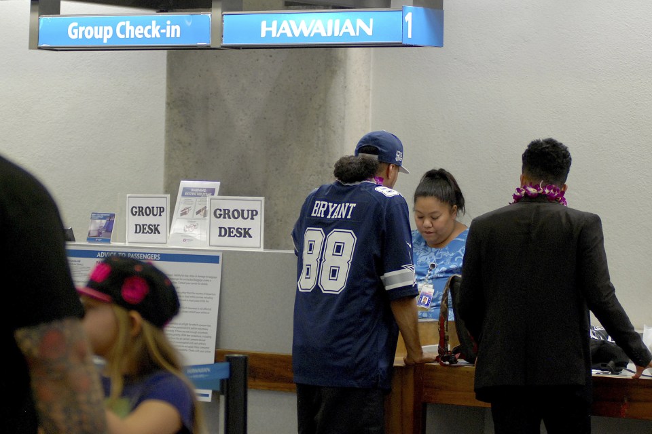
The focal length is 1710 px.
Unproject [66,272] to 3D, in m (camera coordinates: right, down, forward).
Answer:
(-0.41, 0.09, 2.68)

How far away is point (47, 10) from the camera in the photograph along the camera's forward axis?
8.76m

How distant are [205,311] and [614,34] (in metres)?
2.98

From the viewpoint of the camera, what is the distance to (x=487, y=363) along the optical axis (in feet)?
19.9

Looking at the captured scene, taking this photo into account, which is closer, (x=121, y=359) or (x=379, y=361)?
(x=121, y=359)

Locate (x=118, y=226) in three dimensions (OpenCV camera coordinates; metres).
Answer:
(-1.24, 0.06, 10.24)

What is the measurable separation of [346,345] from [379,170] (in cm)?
103

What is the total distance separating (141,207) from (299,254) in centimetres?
237

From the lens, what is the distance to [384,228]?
6.59 m

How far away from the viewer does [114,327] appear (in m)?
3.71

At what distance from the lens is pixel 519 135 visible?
33.7 feet

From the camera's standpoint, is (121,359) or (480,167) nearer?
(121,359)

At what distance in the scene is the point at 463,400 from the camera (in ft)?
23.8

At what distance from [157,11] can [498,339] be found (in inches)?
203

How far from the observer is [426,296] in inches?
322

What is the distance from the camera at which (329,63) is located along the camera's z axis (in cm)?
1009

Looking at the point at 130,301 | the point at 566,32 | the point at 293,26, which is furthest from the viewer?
the point at 566,32

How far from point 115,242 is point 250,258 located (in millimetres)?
1785

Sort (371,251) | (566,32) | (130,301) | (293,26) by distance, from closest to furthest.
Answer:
1. (130,301)
2. (371,251)
3. (293,26)
4. (566,32)

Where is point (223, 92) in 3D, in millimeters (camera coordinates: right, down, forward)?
(-621, -752, 10336)

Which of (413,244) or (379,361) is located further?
(413,244)

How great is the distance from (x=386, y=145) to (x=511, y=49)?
3239 mm

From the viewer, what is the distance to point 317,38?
776cm
